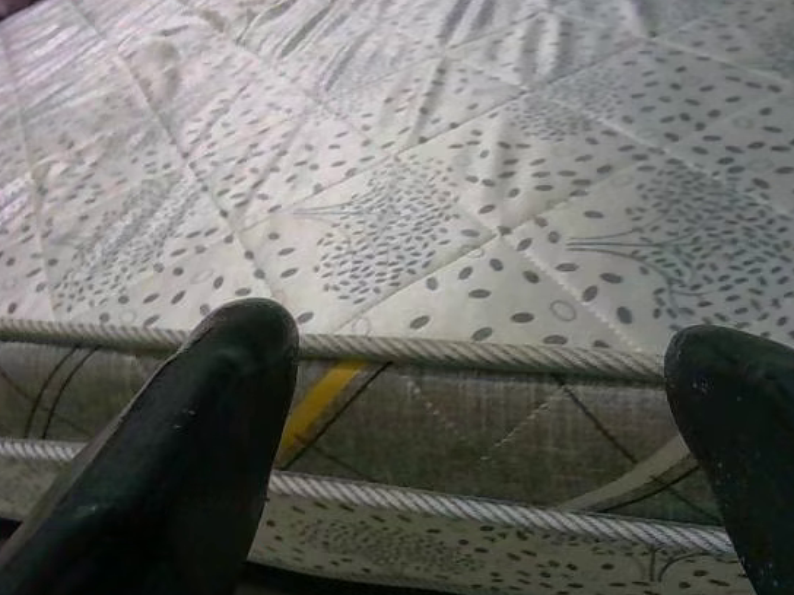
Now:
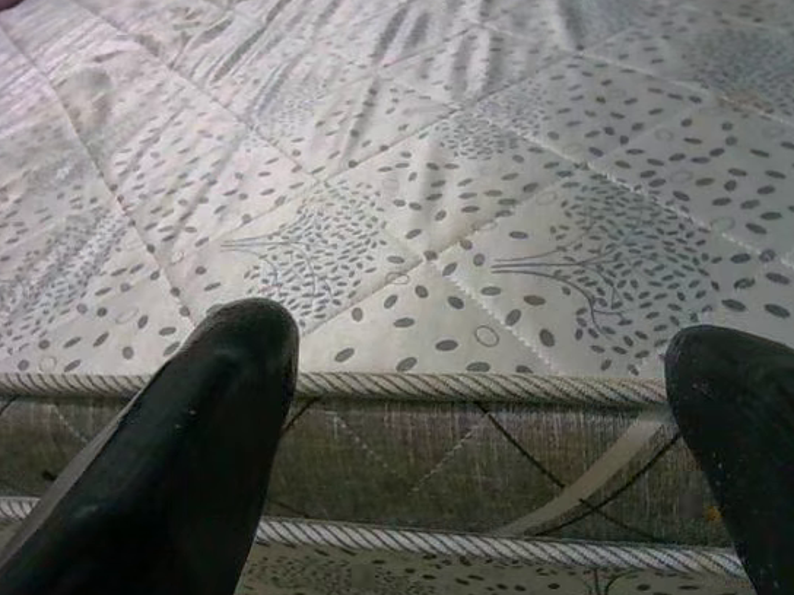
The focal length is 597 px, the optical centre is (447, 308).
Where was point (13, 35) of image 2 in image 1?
[83, 8]
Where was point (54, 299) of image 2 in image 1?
[132, 257]
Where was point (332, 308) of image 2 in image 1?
[406, 277]
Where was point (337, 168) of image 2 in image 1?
[407, 143]
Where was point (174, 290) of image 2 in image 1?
[248, 254]
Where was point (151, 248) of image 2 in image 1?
[224, 213]
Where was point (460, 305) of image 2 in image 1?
[535, 280]
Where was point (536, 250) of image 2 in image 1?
[612, 230]
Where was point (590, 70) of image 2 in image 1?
[664, 57]
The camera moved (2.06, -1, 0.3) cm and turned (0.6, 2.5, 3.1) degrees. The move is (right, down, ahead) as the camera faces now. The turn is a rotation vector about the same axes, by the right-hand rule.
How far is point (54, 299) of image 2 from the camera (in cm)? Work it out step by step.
Same point in image 1: (132, 257)
Lens distortion: small
Without the rotation = (132, 257) rotated by (-0.6, -2.5, -3.1) degrees = (96, 280)
Disparity in x = 96 - 54 = 42 px
Pixels from centre = 96 - 447 = -351 px
Depth = (focal length * move right - pixels from centre * move ahead) / disparity = (597 * 2.06 - (-351) * 0.3) / 42 = (1229.82 - (-105.3)) / 42 = 1335.12 / 42 = 31.8 cm
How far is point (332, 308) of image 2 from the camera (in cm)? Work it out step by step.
Same point in image 1: (406, 277)
Lens distortion: small
Without the rotation = (406, 277) rotated by (-0.6, -2.5, -3.1) degrees = (378, 286)
Disparity in x = 378 - 332 = 46 px
Pixels from centre = 378 - 447 = -69 px
Depth = (focal length * move right - pixels from centre * move ahead) / disparity = (597 * 2.06 - (-69) * 0.3) / 46 = (1229.82 - (-20.7)) / 46 = 1250.52 / 46 = 27.2 cm
